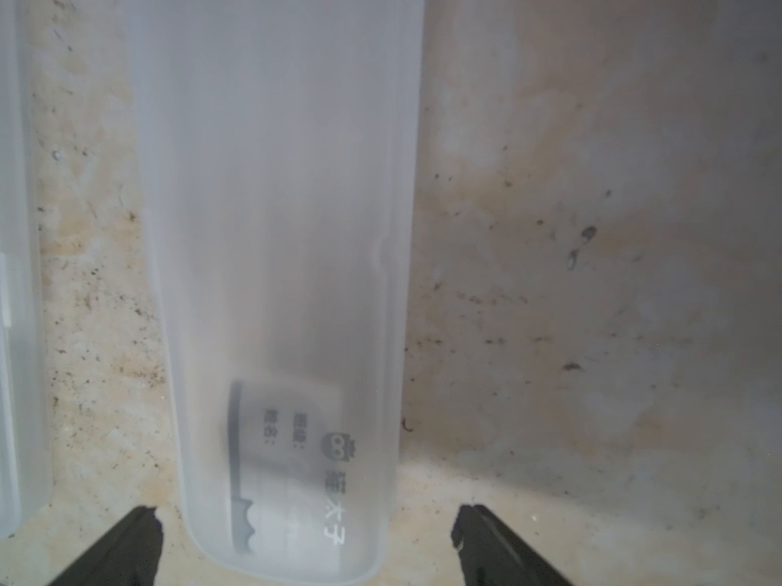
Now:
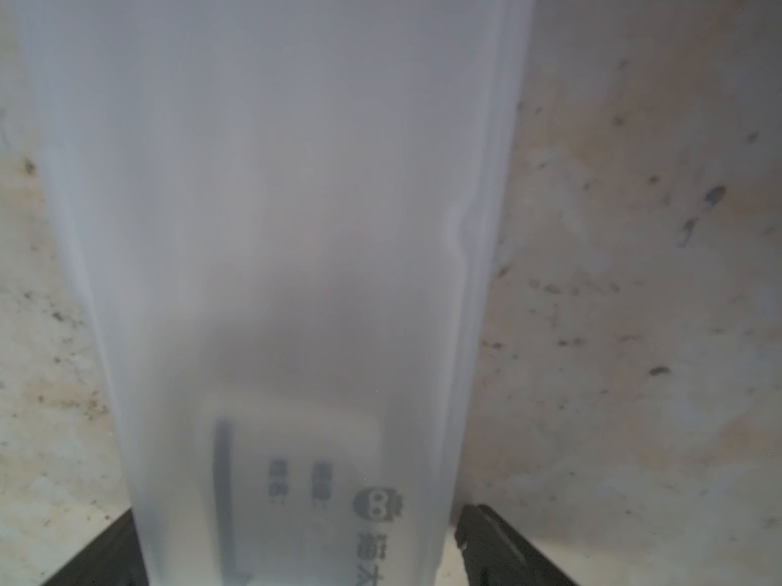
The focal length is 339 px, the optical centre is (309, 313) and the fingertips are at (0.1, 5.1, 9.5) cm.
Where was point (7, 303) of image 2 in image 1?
[109, 302]
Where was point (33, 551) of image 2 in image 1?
[103, 490]
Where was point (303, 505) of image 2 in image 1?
[287, 445]
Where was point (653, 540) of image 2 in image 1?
[594, 521]
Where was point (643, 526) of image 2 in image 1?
[582, 508]
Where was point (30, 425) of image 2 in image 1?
[112, 389]
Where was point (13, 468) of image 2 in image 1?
[98, 421]
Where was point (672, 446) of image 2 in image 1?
[594, 433]
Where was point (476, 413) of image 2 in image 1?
[427, 396]
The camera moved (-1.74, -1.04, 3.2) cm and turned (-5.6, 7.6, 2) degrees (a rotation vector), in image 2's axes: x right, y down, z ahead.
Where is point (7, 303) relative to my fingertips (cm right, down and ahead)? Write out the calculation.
In image 1: (109, 302)
Lens distortion: small
Without the rotation = (109, 302) rotated by (5.6, -7.6, -2) degrees = (40, 275)
Shift in x = 40 - 7 = 33 px
Pixels from centre = 40 - 309 = -269 px
Depth = (focal length * move right - pixels from centre * move ahead) / shift = (339 * (-1.74) - (-269) * 3.2) / 33 = (-589.86 - (-860.8)) / 33 = 270.94 / 33 = 8.2 cm
Right of the camera = (x - centre x) * depth / focal length = (7 - 309) * 8.2 / 339 = -7.3 cm
Down from the camera = (y - centre y) * depth / focal length = (303 - 313) * 8.2 / 339 = -0.2 cm
From the fingertips = (right, down, depth) - fingertips = (-7.3, -0.2, 8.2) - (0.1, 5.1, 9.5) = (-7.4, -5.3, -1.3) cm
Between the fingers? no
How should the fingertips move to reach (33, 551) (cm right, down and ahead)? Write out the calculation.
In image 1: (103, 490)
Lens distortion: small
Without the rotation = (103, 490) rotated by (5.6, -7.6, -2) degrees = (54, 472)
Shift in y = 472 - 551 = -79 px
Pixels from centre = 472 - 313 = 159 px
Depth = (focal length * move down - pixels from centre * move ahead) / shift = (339 * (-1.04) - 159 * 3.2) / (-79) = (-352.56 - 508.8) / (-79) = -861.36 / (-79) = 10.9 cm
Right of the camera: about -8.9 cm
Down from the camera: about 7.1 cm
From the fingertips = (right, down, depth) - fingertips = (-8.9, 7.1, 10.9) - (0.1, 5.1, 9.5) = (-9.0, 2.0, 1.4) cm
Between the fingers? no
